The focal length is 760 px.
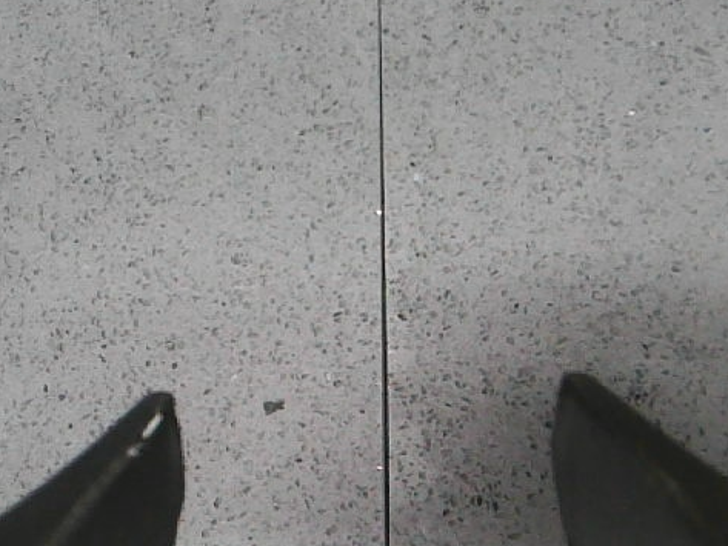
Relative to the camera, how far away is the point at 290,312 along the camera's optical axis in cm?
28.2

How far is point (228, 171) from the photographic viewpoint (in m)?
0.30

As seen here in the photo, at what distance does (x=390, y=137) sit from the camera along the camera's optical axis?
29.8 centimetres

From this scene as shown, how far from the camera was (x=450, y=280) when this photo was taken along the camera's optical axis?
277 mm

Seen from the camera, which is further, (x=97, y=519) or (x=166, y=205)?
(x=166, y=205)

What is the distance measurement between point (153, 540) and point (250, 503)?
0.17 metres

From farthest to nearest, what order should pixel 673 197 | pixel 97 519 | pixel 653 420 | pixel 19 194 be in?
pixel 19 194 → pixel 673 197 → pixel 653 420 → pixel 97 519

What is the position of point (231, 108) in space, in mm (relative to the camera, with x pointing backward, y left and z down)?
(-313, 55, -69)

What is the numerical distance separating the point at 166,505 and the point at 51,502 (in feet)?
0.07

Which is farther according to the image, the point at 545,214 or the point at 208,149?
the point at 208,149

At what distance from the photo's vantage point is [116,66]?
0.33 meters

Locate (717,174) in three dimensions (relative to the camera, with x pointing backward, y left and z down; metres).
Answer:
(-0.273, -0.127, -0.036)

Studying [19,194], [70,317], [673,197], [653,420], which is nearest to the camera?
[653,420]

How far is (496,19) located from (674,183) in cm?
9.8

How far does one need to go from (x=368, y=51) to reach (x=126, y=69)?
107 millimetres

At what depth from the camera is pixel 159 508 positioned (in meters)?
0.10

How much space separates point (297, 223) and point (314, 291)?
0.03 m

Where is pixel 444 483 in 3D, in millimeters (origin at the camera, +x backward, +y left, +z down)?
(-257, -27, 70)

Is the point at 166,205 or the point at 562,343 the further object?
the point at 166,205

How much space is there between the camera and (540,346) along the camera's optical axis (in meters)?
0.27

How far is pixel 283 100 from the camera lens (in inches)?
12.23

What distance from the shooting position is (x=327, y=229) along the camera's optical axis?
0.29 meters

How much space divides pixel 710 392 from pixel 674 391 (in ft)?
0.04
